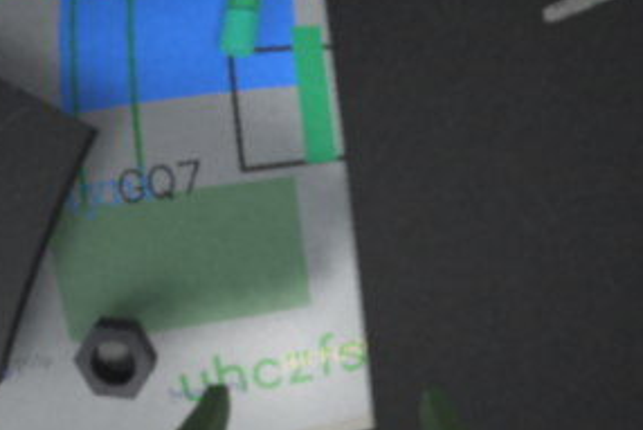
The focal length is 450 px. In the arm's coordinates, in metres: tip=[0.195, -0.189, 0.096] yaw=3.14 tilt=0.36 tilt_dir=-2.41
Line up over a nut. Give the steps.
Nut: at (106, 374)
Where the gripper would land: (286, 335)
Gap right in the picture ≈ -0.051 m
Gap up in the picture ≈ -0.008 m
Picture right, in the arm's axes = (cos(yaw), sin(yaw)) = (cos(3.14), sin(3.14)) = (-1.000, 0.002)
Picture up, in the arm's axes = (-sin(yaw), cos(yaw)) = (-0.002, -1.000)
Move = gap right · picture right + gap up · picture up = -0.051 · (-1.000, 0.002) + (-0.008) · (-0.002, -1.000) = (0.051, 0.008) m
New position = tip + move = (0.195, -0.189) + (0.051, 0.008) = (0.246, -0.181) m
Distance to move = √(0.051² + 0.008²) = 0.052 m
Lined up already (within 0.02 m)? 0.052 ≥ 0.02, so no
